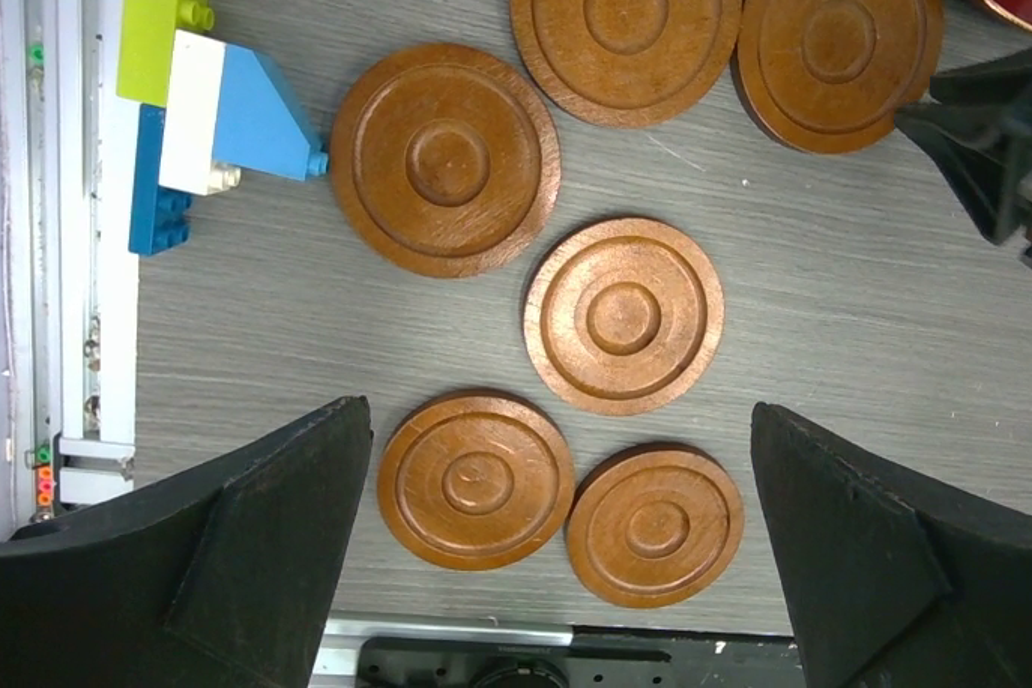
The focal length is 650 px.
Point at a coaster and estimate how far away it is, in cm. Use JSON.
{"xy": [443, 140], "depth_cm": 31.0}
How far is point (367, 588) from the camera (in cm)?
38.3
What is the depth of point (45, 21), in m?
0.309
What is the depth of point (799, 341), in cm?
37.8
